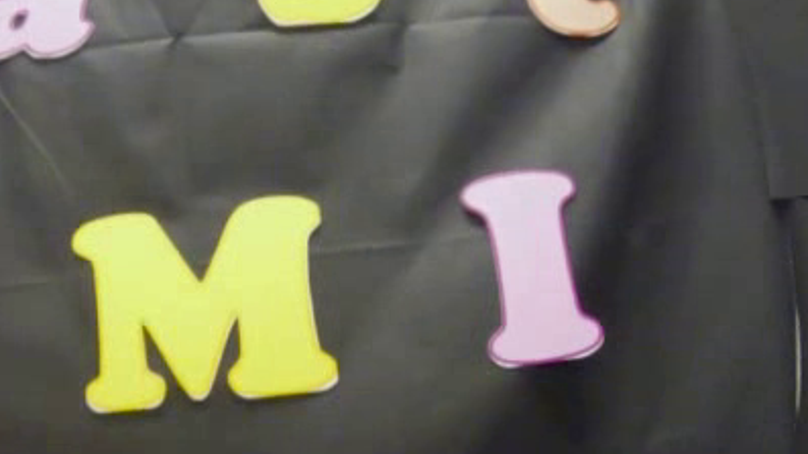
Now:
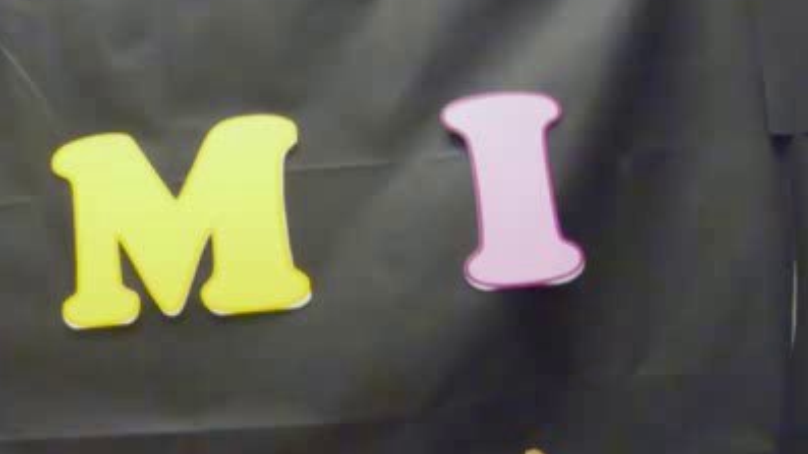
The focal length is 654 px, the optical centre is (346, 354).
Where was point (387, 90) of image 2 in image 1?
[407, 170]
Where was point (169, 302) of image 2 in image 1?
[196, 385]
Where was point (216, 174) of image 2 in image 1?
[240, 255]
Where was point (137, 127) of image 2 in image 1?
[158, 206]
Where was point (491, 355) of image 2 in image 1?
[515, 430]
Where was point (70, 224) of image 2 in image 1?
[92, 306]
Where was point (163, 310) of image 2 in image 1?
[190, 393]
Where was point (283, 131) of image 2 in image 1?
[307, 212]
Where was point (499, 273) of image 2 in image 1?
[522, 351]
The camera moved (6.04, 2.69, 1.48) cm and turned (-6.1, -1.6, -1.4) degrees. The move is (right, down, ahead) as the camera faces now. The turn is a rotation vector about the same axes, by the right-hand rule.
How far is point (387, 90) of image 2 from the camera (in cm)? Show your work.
In image 1: (407, 170)
Lens distortion: too large to triangulate
Depth ≈ 80.9 cm
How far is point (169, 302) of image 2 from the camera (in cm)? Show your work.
In image 1: (196, 385)
Lens distortion: too large to triangulate
Depth ≈ 84.3 cm
